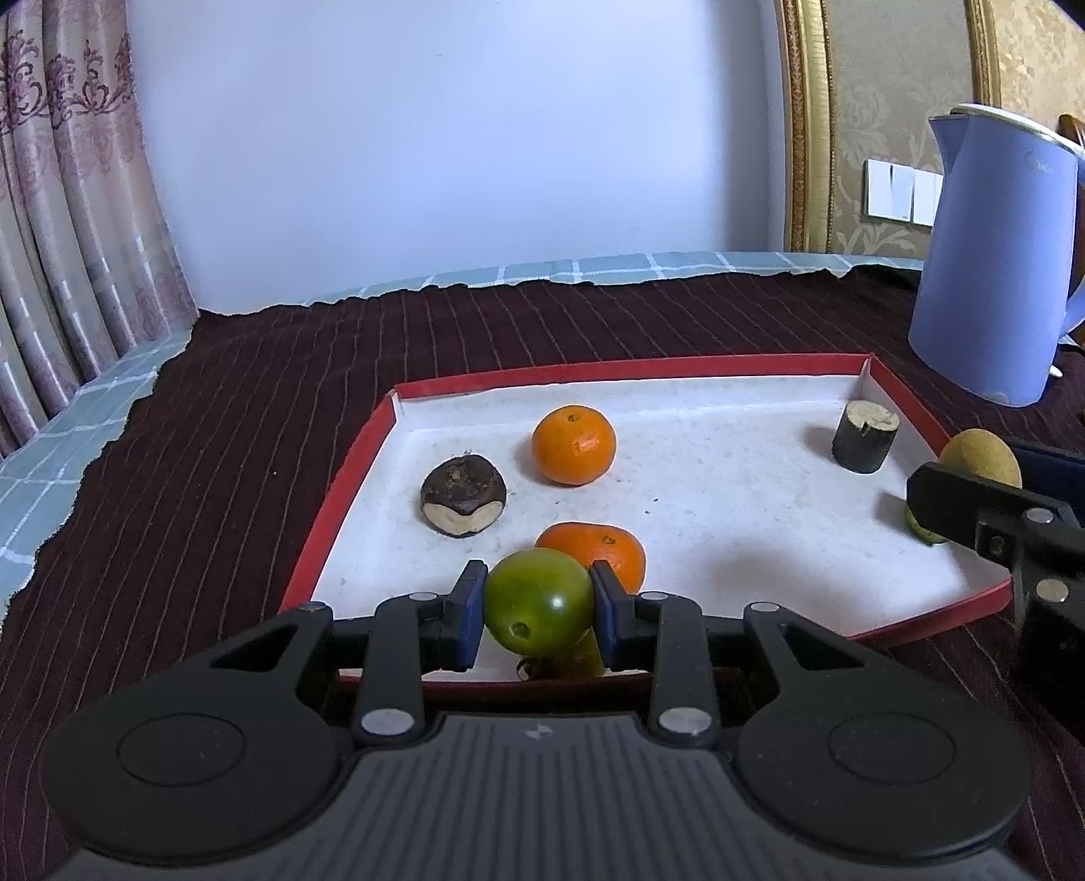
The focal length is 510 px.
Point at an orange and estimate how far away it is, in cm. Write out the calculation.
Pixel: (574, 444)
Endpoints: (537, 464), (611, 427)
Apparent size = √((611 − 537)² + (464 − 427)²) = 83 px
Actual size ≈ 4.1 cm
Distance = focal length × actual size / apparent size = 510 × 4.1 / 83 = 25.2 cm
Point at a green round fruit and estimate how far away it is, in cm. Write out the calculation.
Pixel: (536, 598)
Endpoints: (538, 548), (538, 657)
Apparent size = 657 − 548 = 109 px
Actual size ≈ 2.9 cm
Distance = focal length × actual size / apparent size = 510 × 2.9 / 109 = 13.6 cm
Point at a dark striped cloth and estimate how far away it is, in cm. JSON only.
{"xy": [178, 545], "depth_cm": 25.4}
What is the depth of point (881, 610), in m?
0.174
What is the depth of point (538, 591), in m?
0.125
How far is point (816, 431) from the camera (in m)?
0.271
